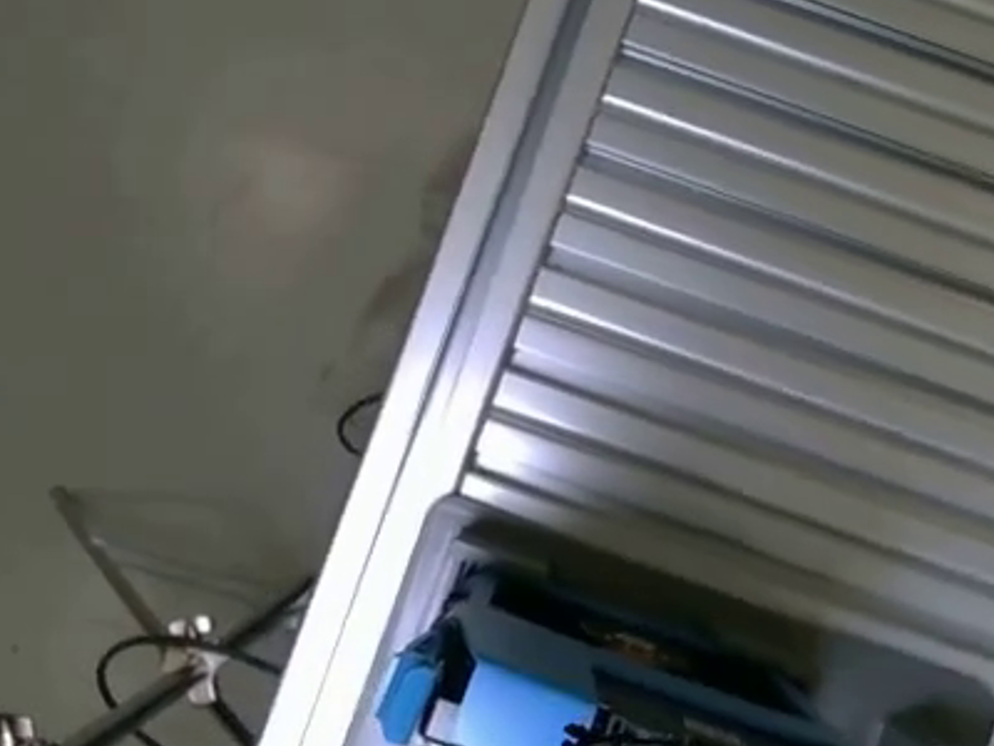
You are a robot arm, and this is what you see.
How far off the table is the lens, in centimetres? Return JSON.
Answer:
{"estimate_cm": 35.8}
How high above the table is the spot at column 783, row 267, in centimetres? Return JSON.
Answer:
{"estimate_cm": 0.0}
